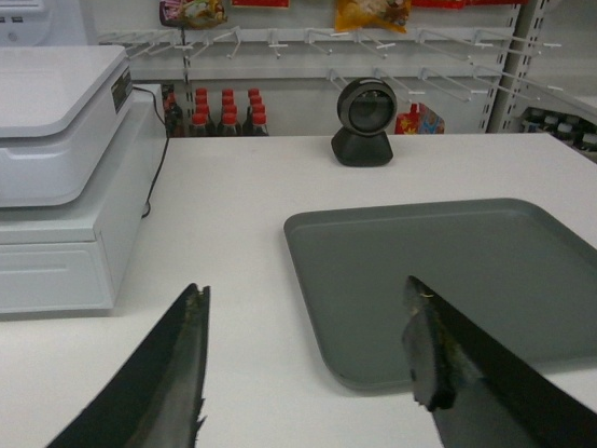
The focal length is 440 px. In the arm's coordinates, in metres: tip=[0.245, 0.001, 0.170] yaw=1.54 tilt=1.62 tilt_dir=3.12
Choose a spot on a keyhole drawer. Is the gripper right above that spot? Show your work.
Keyhole drawer: at (16, 255)
Going straight down, the gripper lands: below the image
Gap right in the image: about -0.217 m
Gap up in the image: about 0.223 m
Image right, in the arm's axes = (cos(yaw), sin(yaw)) = (cos(1.54), sin(1.54)) = (0.031, 1.000)
Image up, in the arm's axes = (-sin(yaw), cos(yaw)) = (-1.000, 0.031)
Move = gap right * image right + gap up * image up = -0.217 * (0.031, 1.000) + 0.223 * (-1.000, 0.031) = (-0.230, -0.210) m
Target = tip + move = (0.245, 0.001) + (-0.230, -0.210) = (0.015, -0.209) m
Distance to move = sqrt((-0.230)^2 + (-0.210)^2) = 0.311 m
Lined up (within 0.02 m)? 0.311 >= 0.02, so no
